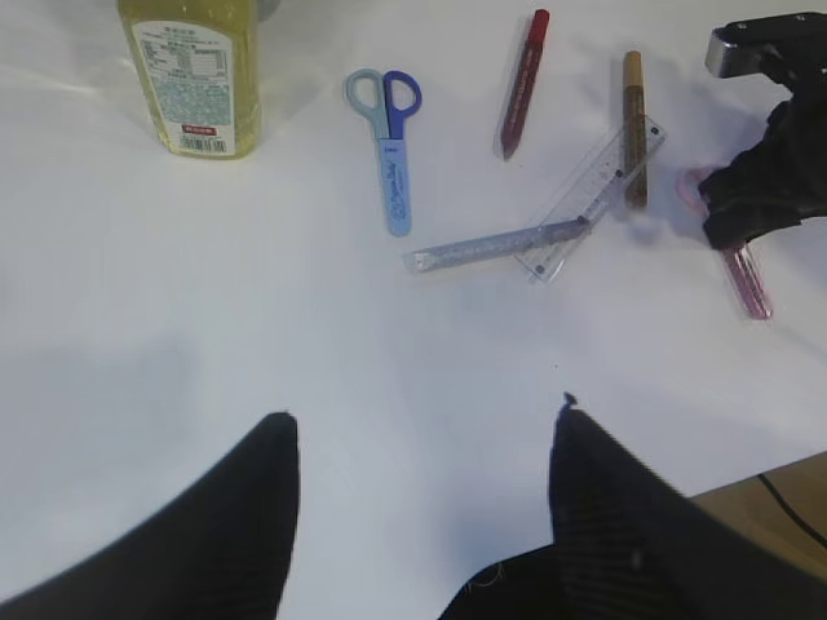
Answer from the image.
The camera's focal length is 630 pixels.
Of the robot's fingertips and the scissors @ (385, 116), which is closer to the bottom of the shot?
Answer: the robot's fingertips
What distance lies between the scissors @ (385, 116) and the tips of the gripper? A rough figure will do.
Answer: 35 cm
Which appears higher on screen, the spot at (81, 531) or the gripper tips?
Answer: the gripper tips
